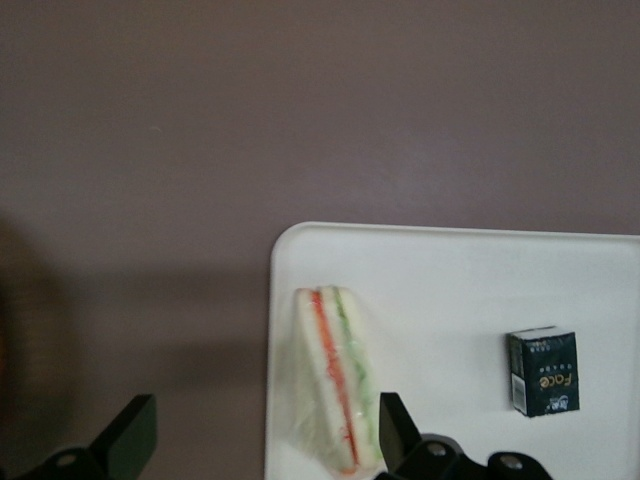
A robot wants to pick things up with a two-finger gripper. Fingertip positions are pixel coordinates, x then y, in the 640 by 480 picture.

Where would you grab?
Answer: [[496, 357], [579, 346]]

